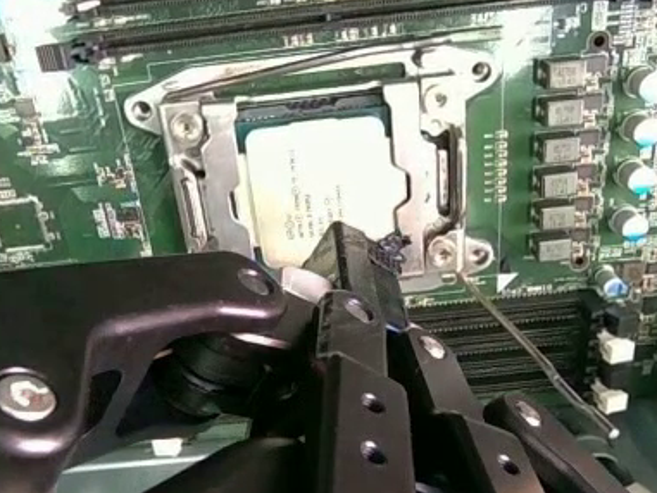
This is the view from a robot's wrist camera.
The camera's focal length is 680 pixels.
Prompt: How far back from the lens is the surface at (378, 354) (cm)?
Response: ~11.2 cm

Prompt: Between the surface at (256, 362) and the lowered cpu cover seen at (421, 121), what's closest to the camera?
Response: the surface at (256, 362)

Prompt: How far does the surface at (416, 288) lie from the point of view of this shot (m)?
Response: ~0.217 m

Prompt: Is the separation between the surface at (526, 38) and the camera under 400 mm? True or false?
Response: true

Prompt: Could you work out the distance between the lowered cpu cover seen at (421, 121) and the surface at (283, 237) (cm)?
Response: ~5.1 cm

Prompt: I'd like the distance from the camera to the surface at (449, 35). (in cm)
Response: ~18.7 cm

